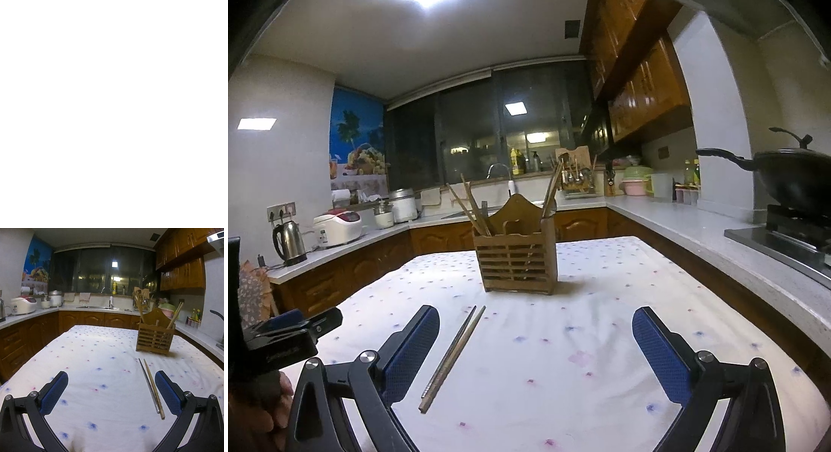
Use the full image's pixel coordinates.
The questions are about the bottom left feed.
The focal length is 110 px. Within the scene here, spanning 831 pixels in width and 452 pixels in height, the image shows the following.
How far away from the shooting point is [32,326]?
887 millimetres

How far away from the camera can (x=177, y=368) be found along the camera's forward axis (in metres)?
0.309

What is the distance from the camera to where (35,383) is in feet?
0.634

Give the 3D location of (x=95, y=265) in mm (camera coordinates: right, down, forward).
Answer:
(-324, -1503, 1757)

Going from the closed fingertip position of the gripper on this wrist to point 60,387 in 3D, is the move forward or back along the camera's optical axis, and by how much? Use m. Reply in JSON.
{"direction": "back", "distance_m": 0.044}

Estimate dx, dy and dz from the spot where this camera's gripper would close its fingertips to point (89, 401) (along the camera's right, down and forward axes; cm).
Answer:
(-4.1, 8.6, 5.3)

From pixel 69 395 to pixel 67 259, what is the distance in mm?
2557

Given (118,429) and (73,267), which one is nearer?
(118,429)

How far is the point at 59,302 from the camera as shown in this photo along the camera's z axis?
1.621 meters

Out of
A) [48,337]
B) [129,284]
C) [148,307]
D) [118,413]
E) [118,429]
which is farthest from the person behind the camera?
[129,284]

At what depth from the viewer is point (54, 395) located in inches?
2.90

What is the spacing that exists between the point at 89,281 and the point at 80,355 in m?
1.982

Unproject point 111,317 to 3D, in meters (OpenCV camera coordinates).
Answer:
(-0.006, -0.297, 1.400)

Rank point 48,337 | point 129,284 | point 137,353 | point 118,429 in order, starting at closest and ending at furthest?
point 118,429 < point 137,353 < point 48,337 < point 129,284

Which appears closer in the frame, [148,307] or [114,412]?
[114,412]

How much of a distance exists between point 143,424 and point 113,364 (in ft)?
0.652

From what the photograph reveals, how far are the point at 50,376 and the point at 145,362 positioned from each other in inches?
11.48

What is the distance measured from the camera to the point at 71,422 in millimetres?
130

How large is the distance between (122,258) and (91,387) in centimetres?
229.8

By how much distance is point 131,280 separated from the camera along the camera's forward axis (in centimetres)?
182.5

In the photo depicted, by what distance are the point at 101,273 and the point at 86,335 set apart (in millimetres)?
1825

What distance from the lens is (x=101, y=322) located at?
56.29 inches

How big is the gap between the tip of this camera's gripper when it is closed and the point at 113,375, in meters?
0.149

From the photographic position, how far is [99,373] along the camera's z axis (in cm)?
27.3

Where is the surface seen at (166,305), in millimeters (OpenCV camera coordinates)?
(962, -607, 1620)

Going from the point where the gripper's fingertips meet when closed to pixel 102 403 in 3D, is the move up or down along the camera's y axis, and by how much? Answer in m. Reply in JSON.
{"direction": "down", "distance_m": 0.088}

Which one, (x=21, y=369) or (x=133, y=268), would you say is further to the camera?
(x=133, y=268)
